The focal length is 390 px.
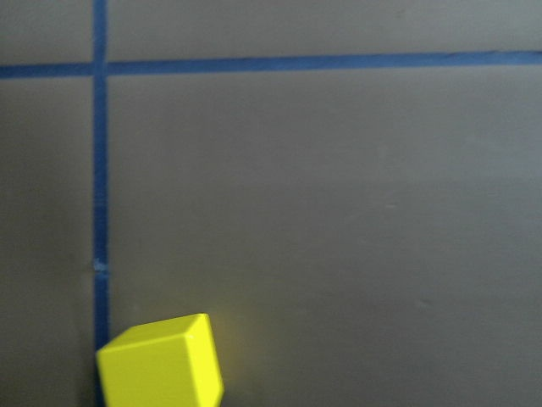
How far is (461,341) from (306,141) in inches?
6.31

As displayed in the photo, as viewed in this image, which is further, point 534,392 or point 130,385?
point 534,392

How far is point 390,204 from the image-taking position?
25.4 centimetres

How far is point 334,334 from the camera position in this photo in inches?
9.80

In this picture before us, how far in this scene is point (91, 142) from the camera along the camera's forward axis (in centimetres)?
26.1

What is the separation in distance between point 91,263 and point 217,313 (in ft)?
0.29

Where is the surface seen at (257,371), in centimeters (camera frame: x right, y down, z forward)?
(-0.9, 10.4, 24.8)

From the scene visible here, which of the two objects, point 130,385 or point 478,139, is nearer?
point 130,385

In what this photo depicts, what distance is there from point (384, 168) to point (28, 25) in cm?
25.9

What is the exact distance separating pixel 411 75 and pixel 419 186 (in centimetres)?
7.3

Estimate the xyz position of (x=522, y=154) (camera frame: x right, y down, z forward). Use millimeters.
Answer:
(163, -33, 255)

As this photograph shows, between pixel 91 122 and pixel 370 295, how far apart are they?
21.4 cm

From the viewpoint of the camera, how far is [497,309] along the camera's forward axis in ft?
0.82

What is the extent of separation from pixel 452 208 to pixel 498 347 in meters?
0.09

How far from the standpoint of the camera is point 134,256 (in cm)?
25.5

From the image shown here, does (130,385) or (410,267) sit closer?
(130,385)

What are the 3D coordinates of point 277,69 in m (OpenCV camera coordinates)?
(0.004, -0.090, 0.262)

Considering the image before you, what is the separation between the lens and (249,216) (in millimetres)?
255

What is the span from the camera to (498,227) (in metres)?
0.25

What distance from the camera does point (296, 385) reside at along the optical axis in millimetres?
247

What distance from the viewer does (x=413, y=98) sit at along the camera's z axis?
25.9 cm
